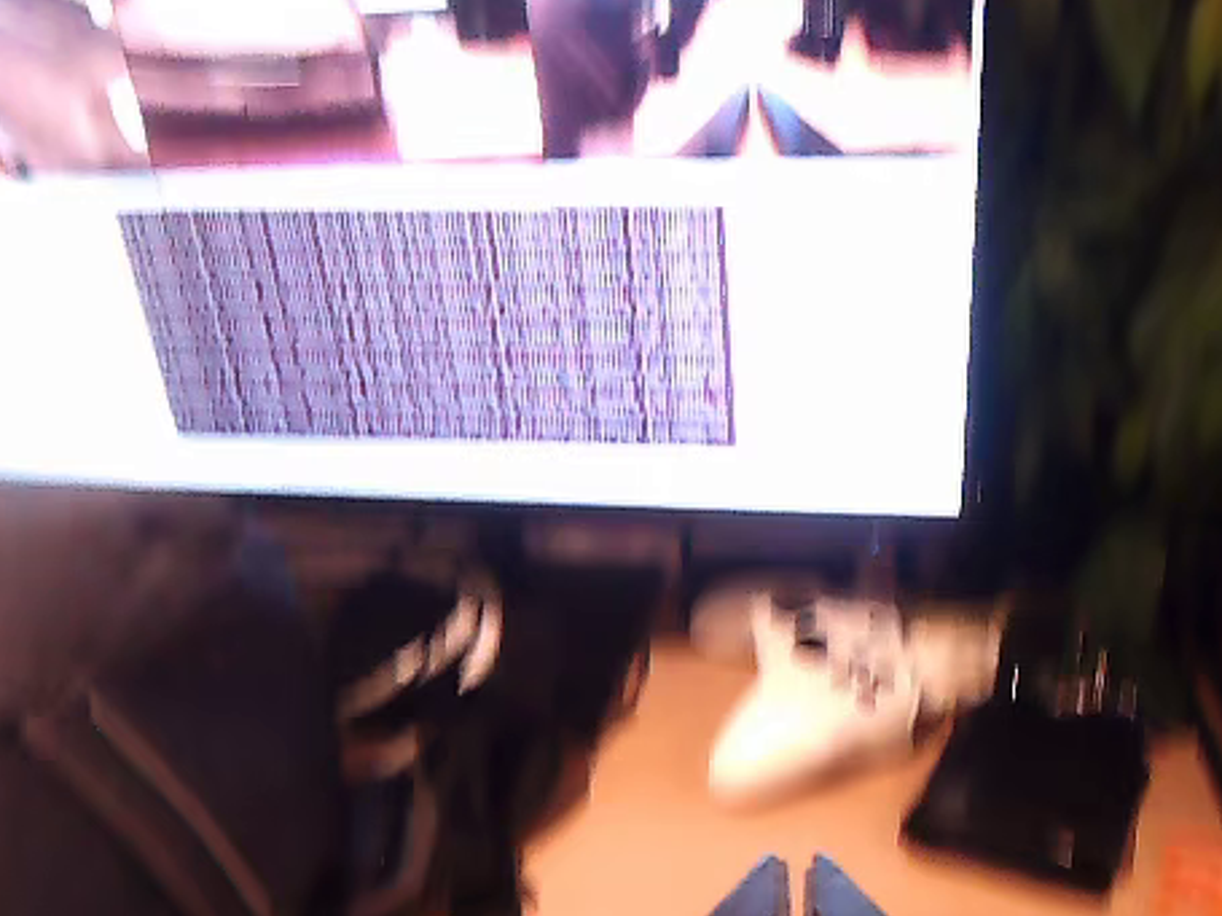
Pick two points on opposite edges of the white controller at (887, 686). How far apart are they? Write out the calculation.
True size ≈ 12.5 cm
Edges: (744, 697), (993, 678)
Apparent size = √((993 - 744)² + (697 - 678)²) = 250 px
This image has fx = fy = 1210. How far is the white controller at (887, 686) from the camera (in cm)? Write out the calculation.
Depth = focal length · true size / apparent size = 1210 · 12.5 / 250 = 60.5 cm
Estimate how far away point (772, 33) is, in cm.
45.7
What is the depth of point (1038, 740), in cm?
54.9
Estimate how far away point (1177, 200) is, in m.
0.461
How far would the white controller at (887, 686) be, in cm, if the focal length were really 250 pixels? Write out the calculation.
Depth = focal length · true size / apparent size = 250 · 12.5 / 250 = 12.5 cm
